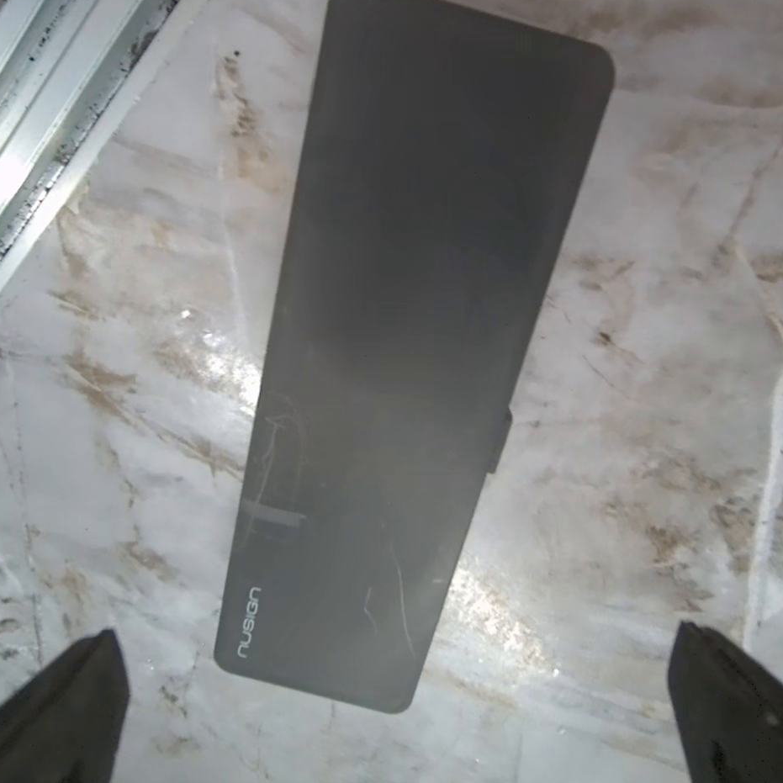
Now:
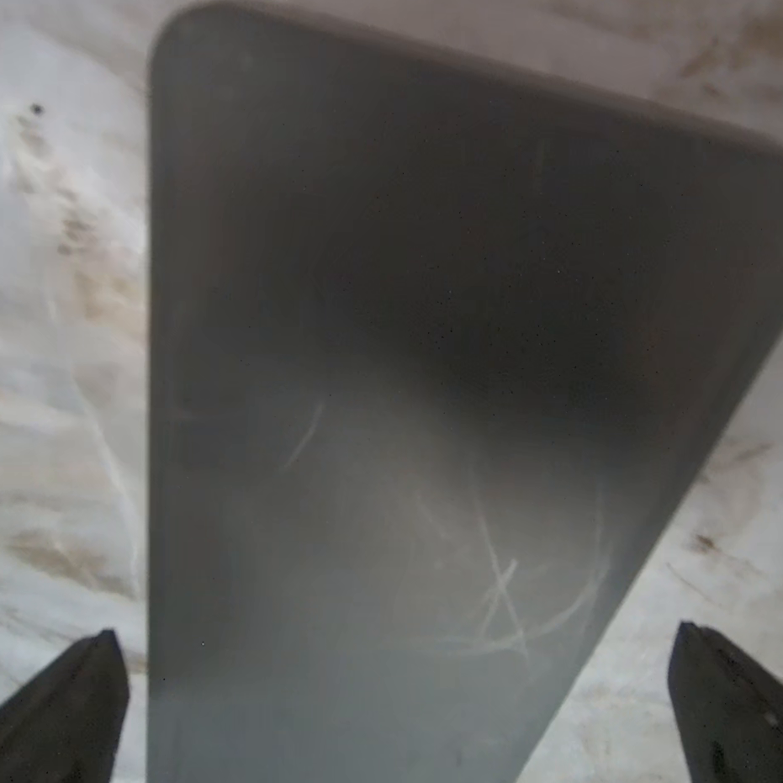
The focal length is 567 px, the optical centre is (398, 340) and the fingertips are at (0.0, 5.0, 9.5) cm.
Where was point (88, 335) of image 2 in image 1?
[239, 188]
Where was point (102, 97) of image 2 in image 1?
[271, 47]
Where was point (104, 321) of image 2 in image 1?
[250, 179]
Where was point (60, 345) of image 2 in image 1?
[220, 195]
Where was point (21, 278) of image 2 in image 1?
[206, 151]
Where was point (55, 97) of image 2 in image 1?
[247, 47]
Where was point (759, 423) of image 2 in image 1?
[625, 246]
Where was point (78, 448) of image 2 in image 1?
[216, 270]
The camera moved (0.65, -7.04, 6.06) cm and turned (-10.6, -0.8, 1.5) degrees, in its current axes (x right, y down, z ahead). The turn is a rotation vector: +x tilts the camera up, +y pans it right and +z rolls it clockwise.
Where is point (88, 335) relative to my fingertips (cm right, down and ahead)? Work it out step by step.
In image 1: (239, 188)
Lens distortion: small
Corrected for the turn = (239, 188) rotated by (10.6, 0.8, -1.5) degrees = (231, 74)
Disparity in y = 74 - 335 = -261 px
Pixels from centre = 74 - 340 = -266 px
Depth = (focal length * move down - pixels from centre * move ahead) / disparity = (567 * (-7.04) - (-266) * 6.06) / (-261) = (-3991.68 - (-1611.96)) / (-261) = -2379.72 / (-261) = 9.1 cm
Right of the camera = (x - centre x) * depth / focal length = (88 - 398) * 9.1 / 567 = -5.0 cm
Down from the camera = (y - centre y) * depth / focal length = (335 - 340) * 9.1 / 567 = -0.1 cm
From the fingertips = (right, down, depth) - fingertips = (-5.0, -0.1, 9.1) - (0.0, 5.0, 9.5) = (-5.0, -5.1, -0.4) cm
Between the fingers? no
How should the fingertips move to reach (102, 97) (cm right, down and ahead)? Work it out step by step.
In image 1: (271, 47)
Lens distortion: small, but non-square pixels can throw off triangulation
Estimated depth: about 8.0 cm
Right of the camera: about -4.2 cm
Down from the camera: about -3.2 cm
From the fingertips = (right, down, depth) - fingertips = (-4.2, -3.2, 8.0) - (0.0, 5.0, 9.5) = (-4.2, -8.2, -1.5) cm
Between the fingers? no
